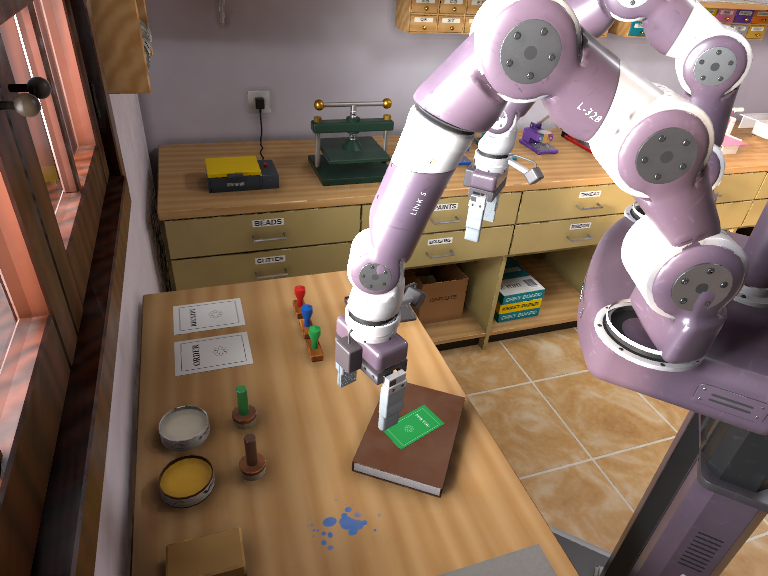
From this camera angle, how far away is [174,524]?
78.9cm

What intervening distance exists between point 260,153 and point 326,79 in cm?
40.9

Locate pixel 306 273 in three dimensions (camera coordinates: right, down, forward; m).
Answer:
(-0.272, -0.051, 1.890)

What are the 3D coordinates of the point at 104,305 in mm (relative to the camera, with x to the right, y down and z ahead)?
(-391, 24, 752)

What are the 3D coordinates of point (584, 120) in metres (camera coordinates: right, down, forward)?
(0.185, -0.155, 0.496)

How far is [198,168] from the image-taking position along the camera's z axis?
1889 millimetres

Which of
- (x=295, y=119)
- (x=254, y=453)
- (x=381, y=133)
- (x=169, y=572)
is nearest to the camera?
(x=169, y=572)

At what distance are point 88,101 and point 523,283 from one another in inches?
76.21

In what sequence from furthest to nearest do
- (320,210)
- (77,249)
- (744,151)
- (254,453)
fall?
1. (744,151)
2. (320,210)
3. (254,453)
4. (77,249)

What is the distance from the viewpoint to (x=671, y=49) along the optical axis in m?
0.80

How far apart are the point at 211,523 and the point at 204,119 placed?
65.80 inches

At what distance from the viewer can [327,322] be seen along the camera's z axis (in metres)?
1.21

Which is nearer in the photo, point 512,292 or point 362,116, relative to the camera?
point 362,116

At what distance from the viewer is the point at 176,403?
0.98 m

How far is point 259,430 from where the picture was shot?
94.4 centimetres

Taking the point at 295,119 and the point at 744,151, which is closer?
the point at 295,119

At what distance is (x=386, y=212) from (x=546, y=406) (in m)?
1.83

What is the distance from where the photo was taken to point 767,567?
1671 millimetres

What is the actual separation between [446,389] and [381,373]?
42.6 centimetres

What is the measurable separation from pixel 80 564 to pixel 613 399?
2.17 m

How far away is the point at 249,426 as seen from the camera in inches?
37.17

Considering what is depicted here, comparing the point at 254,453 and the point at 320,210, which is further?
the point at 320,210

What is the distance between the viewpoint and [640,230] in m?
0.62
